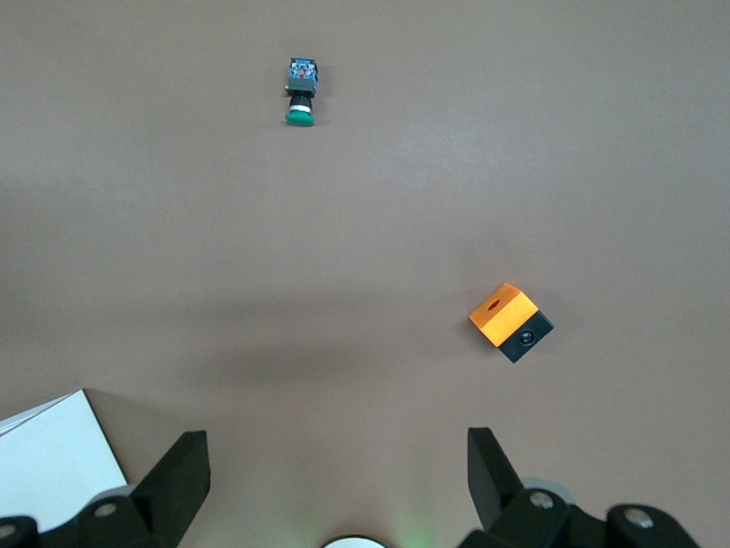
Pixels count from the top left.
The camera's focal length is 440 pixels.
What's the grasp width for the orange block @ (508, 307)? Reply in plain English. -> Maybe 7.1 centimeters.
